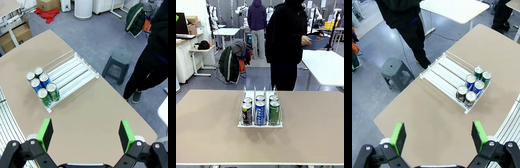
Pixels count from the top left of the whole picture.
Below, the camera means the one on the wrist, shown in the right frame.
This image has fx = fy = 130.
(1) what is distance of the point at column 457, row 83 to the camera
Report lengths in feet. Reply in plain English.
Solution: Maybe 2.5 ft.
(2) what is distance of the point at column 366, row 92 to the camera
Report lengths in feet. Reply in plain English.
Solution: Maybe 6.1 ft.
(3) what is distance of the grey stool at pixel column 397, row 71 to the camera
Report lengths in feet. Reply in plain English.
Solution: Maybe 4.8 ft.
